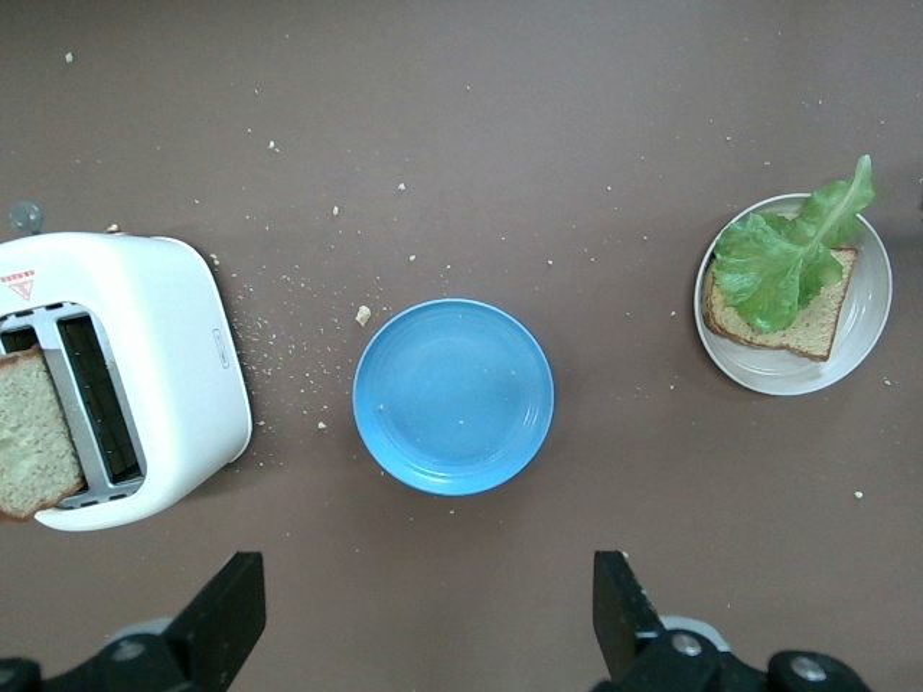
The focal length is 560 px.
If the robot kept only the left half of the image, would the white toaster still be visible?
Yes.
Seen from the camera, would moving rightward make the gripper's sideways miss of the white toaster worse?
Yes.
